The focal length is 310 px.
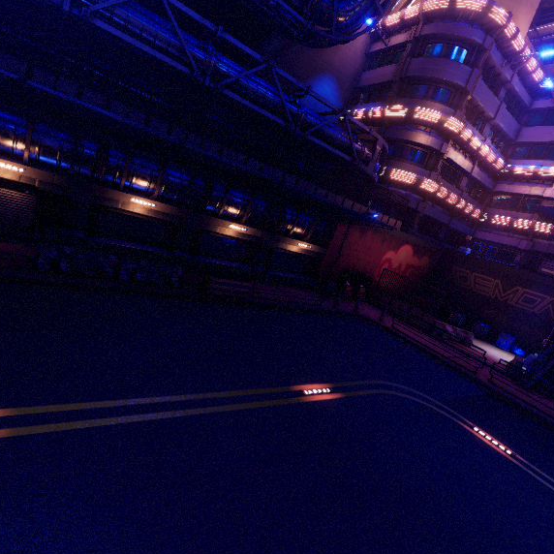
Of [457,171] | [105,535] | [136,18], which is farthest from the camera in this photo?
[457,171]

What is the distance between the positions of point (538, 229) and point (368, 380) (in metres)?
26.1

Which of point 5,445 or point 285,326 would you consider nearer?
point 5,445

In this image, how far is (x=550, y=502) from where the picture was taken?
790 cm

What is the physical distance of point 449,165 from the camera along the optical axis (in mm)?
26638

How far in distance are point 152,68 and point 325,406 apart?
1459 centimetres

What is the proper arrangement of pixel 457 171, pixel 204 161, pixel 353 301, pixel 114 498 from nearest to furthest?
pixel 114 498 → pixel 204 161 → pixel 353 301 → pixel 457 171

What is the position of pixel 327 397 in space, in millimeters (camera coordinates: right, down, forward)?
(1441, 3463, 9070)

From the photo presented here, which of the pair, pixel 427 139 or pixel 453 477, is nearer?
pixel 453 477

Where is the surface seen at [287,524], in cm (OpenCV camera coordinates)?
(15, 388, 496)

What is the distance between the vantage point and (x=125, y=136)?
12592 millimetres

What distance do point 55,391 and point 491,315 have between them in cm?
2926

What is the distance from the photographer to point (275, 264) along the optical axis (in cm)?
2063

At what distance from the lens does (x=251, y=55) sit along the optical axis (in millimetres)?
13351

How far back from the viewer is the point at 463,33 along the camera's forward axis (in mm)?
22770

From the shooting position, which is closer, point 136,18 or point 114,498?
point 114,498

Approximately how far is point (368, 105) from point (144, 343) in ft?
91.4

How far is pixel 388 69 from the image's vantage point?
26068mm

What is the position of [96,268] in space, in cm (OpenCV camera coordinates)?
(-688, -32, 1148)

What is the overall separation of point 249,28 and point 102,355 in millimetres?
41596

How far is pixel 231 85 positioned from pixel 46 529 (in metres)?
15.1

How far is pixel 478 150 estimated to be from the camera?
26.6 meters

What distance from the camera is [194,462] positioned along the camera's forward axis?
544cm
